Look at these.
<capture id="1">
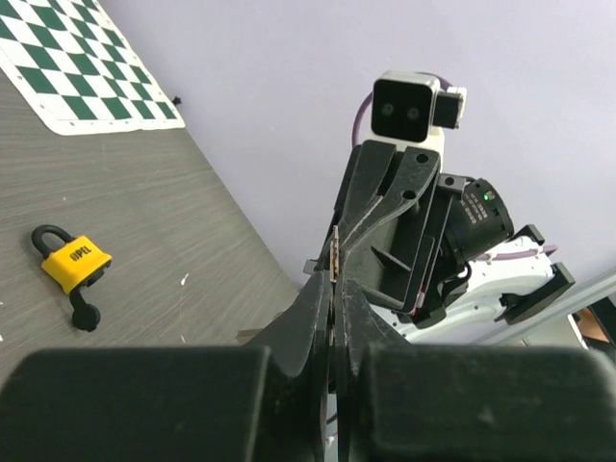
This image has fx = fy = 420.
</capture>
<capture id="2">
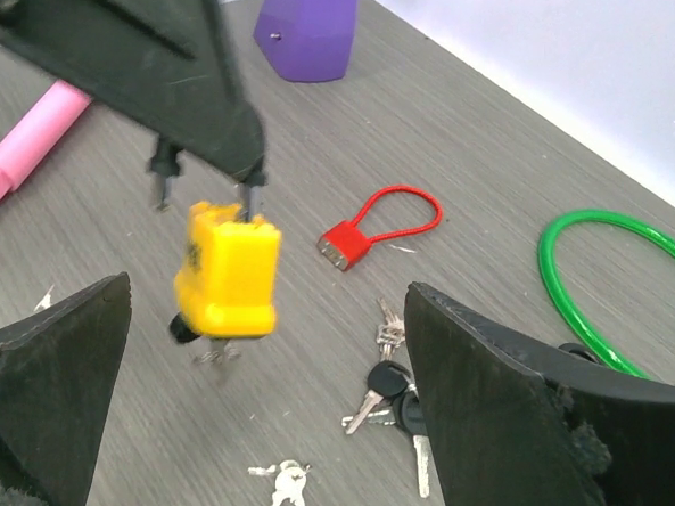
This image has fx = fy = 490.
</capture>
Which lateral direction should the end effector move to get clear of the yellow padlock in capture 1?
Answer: right
